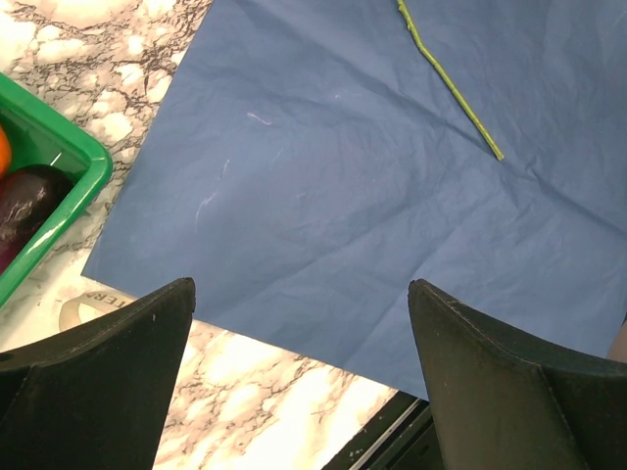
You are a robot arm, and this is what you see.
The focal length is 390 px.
Query: In the approach direction, what's the distance between the fingertips and the blue sheet at (312, 173) (centimetres)?
Result: About 19.3 cm.
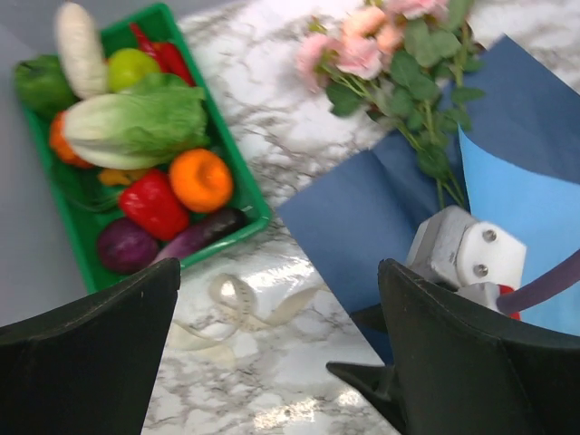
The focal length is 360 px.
Query: In the approach direction, what's the distance between the fingertips and the pink rose at (361, 56) (centimetres)?
Result: About 38.4 cm.
